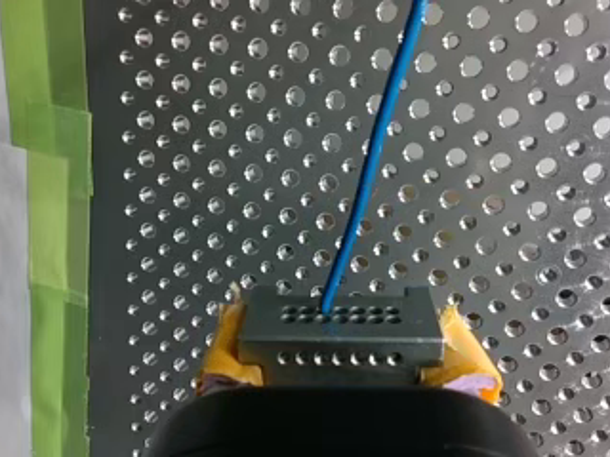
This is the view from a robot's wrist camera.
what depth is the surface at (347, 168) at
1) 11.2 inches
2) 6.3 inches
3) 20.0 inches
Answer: 1
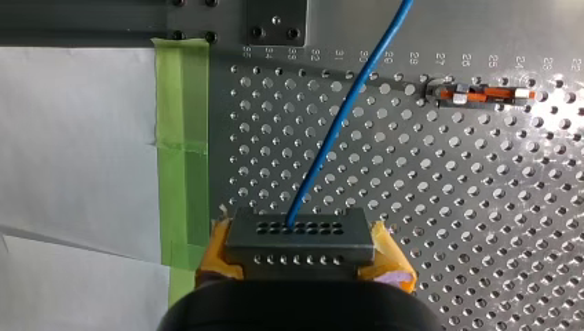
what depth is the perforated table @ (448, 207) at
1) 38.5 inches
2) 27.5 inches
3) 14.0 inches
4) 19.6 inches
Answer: 3
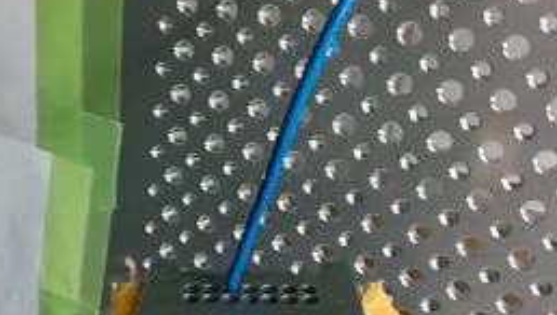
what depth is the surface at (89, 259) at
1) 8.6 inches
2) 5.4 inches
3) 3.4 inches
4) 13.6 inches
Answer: 4
